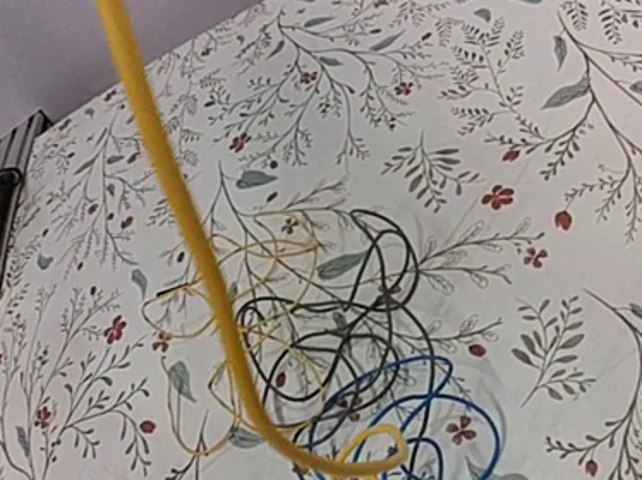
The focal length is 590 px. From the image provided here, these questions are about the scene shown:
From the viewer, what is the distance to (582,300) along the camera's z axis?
0.246 metres

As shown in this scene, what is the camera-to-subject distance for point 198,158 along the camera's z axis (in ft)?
1.447

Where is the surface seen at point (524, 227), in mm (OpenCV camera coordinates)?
(102, -7, 283)

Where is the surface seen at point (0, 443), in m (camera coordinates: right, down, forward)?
(-0.224, 0.134, 0.346)

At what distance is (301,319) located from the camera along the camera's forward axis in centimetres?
30.5

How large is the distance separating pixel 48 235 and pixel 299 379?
305mm

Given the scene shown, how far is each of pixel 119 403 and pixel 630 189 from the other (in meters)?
0.308

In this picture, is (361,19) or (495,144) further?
(361,19)

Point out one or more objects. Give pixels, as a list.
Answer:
- cables (361,426)

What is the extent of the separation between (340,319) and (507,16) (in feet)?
0.881

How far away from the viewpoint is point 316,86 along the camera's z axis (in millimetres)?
437

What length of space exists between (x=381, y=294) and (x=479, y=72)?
17.7cm

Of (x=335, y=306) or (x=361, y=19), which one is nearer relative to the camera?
(x=335, y=306)

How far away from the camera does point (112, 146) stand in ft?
1.704

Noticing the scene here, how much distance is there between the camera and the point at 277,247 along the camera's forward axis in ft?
1.131

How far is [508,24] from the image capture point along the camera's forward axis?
395 millimetres

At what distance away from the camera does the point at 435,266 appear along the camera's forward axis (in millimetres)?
291

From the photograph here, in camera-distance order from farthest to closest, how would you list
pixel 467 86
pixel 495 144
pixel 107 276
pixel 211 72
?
pixel 211 72 > pixel 107 276 > pixel 467 86 > pixel 495 144
